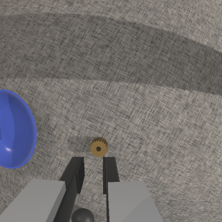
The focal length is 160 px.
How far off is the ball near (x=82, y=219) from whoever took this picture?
about 207 mm
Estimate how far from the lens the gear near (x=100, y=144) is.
about 210 mm
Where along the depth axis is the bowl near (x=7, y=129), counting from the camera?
about 230 mm
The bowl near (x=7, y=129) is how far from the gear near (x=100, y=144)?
about 166 mm
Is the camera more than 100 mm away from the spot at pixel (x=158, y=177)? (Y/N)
Y
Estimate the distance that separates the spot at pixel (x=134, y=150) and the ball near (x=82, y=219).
about 139 mm
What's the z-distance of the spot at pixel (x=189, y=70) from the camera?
about 225 mm
